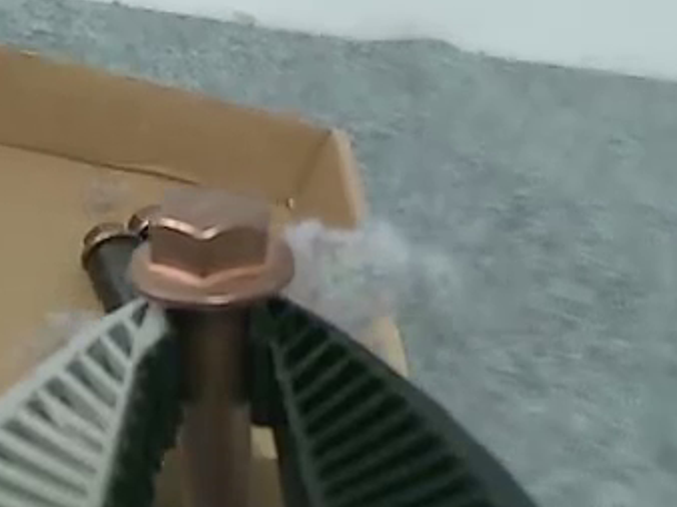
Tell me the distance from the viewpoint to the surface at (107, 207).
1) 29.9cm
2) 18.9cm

1

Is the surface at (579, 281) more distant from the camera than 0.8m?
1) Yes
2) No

2

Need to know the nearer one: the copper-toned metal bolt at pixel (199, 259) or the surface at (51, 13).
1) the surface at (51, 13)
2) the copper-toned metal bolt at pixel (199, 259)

2

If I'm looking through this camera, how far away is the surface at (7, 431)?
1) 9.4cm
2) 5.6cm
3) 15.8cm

1

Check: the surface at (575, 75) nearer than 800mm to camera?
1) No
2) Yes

2

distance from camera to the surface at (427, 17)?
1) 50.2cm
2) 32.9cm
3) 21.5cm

1

